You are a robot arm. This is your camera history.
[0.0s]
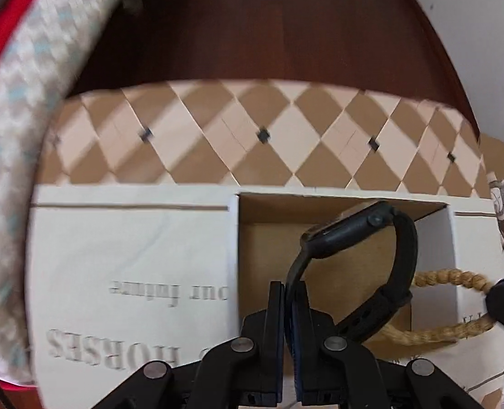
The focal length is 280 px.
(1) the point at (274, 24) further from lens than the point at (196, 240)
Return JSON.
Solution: {"value": true}
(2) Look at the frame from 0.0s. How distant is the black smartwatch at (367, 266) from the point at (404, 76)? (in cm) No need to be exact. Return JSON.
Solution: {"value_cm": 101}
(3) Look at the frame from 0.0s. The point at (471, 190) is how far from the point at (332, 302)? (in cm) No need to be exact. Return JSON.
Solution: {"value_cm": 24}
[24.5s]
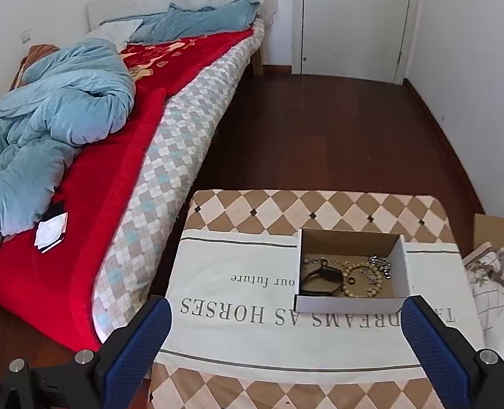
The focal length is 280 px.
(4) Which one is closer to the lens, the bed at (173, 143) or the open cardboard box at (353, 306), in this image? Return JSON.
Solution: {"value": "open cardboard box"}
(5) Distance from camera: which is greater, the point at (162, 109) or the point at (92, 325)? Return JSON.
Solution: {"value": "point at (162, 109)"}
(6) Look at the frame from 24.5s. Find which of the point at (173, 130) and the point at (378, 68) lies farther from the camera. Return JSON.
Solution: {"value": "point at (378, 68)"}
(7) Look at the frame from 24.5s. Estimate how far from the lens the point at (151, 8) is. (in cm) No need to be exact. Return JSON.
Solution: {"value_cm": 169}
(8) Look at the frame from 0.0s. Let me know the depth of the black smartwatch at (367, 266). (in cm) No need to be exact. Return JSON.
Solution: {"value_cm": 24}
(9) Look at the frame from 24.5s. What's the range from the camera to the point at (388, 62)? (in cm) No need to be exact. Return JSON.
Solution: {"value_cm": 186}
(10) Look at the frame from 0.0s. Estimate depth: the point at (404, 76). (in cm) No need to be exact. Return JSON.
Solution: {"value_cm": 92}
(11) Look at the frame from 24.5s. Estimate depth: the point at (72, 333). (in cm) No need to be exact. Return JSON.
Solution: {"value_cm": 45}
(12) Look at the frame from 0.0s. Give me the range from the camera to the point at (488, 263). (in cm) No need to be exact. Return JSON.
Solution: {"value_cm": 25}
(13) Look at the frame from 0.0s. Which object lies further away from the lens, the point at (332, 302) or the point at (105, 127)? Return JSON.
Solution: {"value": "point at (105, 127)"}
